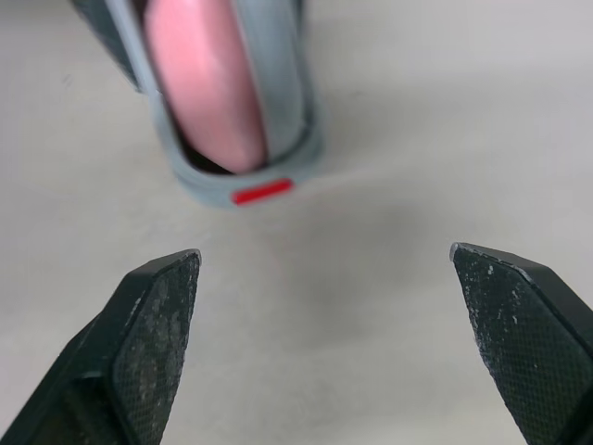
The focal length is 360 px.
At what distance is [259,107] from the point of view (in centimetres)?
7.7

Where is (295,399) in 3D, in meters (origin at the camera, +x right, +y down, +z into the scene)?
(-0.001, 0.070, 0.145)

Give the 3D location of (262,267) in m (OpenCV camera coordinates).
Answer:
(-0.015, 0.020, 0.158)

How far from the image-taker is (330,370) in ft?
0.484

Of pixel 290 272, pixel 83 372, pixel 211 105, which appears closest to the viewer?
pixel 83 372

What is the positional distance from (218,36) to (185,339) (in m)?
0.067

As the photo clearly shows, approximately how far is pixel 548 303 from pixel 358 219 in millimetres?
101

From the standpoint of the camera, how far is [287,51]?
0.078 m

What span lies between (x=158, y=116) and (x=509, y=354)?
9.2cm

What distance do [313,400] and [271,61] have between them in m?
0.125

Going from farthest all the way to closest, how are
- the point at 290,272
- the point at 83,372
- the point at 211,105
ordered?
the point at 290,272
the point at 211,105
the point at 83,372

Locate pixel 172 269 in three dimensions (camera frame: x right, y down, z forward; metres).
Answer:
(-0.028, 0.010, 0.080)

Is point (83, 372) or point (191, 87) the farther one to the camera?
point (191, 87)

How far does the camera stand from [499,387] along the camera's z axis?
80 millimetres

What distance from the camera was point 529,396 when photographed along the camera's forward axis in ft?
0.227

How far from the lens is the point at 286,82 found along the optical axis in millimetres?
78

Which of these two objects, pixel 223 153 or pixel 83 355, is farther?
pixel 223 153

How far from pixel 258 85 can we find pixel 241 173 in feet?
0.067

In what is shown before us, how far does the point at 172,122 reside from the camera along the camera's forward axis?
3.24 inches

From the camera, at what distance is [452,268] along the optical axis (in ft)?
0.478

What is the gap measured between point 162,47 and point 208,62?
1.2cm

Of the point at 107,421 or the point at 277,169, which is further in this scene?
the point at 277,169

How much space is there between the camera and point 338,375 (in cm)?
14.6
